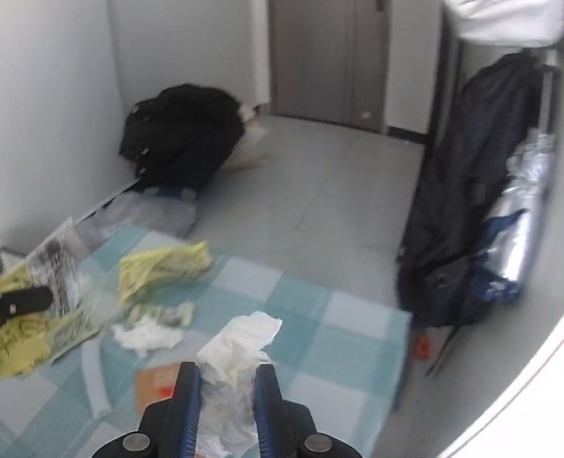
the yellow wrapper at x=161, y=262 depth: 0.43 meters
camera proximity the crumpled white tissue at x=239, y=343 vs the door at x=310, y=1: the crumpled white tissue
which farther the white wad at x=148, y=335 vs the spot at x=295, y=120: the spot at x=295, y=120
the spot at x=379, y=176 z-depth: 1.78 meters
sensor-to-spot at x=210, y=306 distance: 0.41 meters
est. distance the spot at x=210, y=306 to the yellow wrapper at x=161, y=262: 0.09 meters
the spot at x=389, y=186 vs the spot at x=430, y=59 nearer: the spot at x=389, y=186
